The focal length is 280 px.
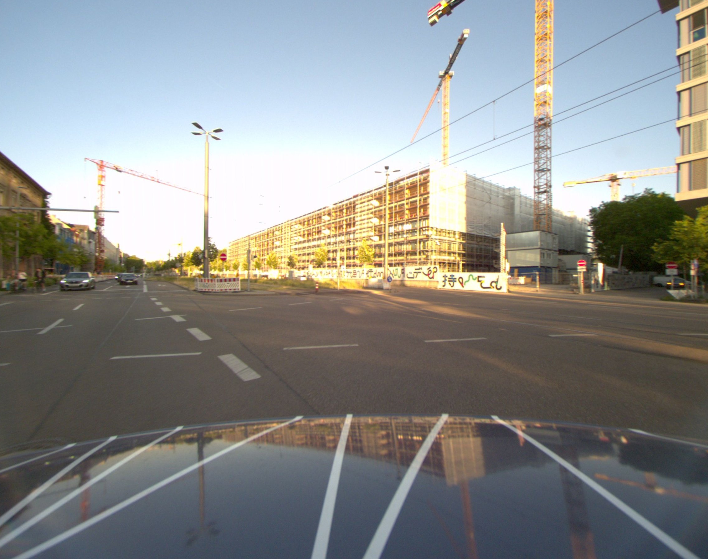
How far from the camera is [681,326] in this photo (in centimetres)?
952

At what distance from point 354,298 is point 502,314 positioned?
28.4ft

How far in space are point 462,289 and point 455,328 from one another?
88.2ft

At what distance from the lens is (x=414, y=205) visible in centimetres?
5161

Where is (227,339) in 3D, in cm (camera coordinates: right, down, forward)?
(-308, 145, 683)

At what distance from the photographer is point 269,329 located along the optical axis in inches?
311

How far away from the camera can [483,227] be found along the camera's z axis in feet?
192

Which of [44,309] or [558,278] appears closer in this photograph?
[44,309]

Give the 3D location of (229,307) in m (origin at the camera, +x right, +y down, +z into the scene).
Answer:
(-5.64, 1.27, 12.79)

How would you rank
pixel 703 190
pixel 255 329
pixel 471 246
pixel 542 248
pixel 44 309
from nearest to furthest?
pixel 255 329 → pixel 44 309 → pixel 703 190 → pixel 542 248 → pixel 471 246

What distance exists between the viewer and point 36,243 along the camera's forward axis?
97.1ft

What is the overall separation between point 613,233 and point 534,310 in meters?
93.8

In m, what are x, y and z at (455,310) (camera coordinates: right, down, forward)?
(4.58, 1.36, 12.86)

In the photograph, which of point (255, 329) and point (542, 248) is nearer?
point (255, 329)

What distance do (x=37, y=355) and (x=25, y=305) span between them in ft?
44.5

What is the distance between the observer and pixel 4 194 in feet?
110

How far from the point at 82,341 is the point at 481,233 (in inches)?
2436

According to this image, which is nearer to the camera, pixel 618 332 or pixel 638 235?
pixel 618 332

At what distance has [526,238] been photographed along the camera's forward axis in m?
45.3

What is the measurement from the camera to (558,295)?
26.2m

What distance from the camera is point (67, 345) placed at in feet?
20.9

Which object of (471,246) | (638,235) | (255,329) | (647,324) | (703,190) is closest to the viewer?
(255,329)

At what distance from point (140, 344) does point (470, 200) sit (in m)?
58.8
